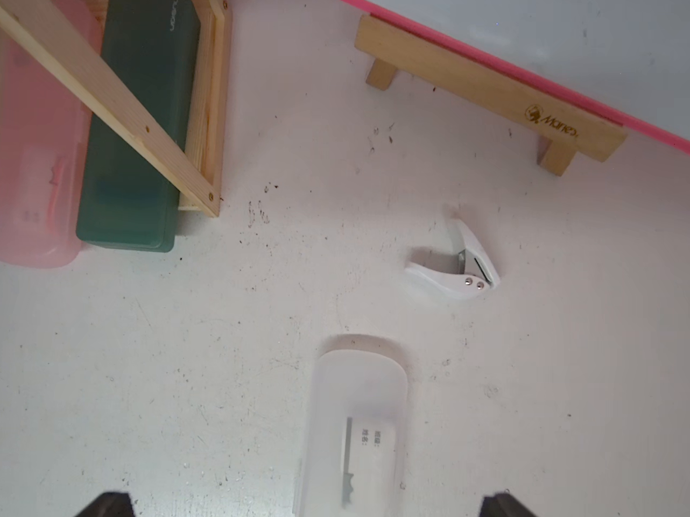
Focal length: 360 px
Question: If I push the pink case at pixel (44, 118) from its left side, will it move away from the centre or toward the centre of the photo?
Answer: Toward the centre

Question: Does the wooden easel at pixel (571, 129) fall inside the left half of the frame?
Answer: No

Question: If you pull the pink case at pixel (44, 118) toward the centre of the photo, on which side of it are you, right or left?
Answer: Right

